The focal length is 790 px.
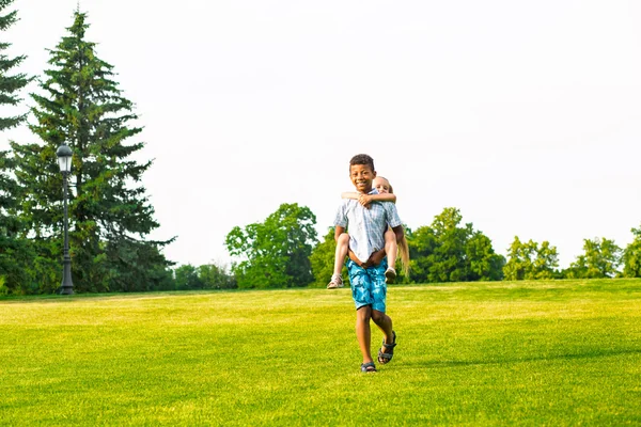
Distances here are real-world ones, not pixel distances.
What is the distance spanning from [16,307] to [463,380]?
14.9 m

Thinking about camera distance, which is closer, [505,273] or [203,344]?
[203,344]

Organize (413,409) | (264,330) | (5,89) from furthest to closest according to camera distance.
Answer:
(5,89) > (264,330) > (413,409)

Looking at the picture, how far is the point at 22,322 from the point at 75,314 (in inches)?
69.5

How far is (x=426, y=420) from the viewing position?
5.07 metres

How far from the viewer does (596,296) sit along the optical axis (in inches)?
774

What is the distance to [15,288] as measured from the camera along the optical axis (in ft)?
139

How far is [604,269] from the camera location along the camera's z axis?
71.9m

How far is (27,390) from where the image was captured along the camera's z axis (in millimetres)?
7141

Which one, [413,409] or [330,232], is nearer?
[413,409]

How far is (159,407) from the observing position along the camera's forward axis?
5.96m

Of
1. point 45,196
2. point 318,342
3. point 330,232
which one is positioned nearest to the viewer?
point 318,342

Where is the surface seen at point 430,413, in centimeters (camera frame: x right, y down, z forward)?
(73, 134, 526)

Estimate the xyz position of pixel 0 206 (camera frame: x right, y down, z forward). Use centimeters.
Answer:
(-1506, -33, 3703)

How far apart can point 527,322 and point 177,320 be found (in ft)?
20.8

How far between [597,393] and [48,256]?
43.2 m

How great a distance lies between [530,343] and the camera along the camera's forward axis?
379 inches

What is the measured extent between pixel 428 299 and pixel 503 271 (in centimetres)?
5649

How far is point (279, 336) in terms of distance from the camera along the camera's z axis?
1137cm

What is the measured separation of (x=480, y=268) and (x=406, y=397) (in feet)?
222

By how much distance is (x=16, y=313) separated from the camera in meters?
16.8

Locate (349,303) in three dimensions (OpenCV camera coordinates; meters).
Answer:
(0.68, 2.08, 18.09)
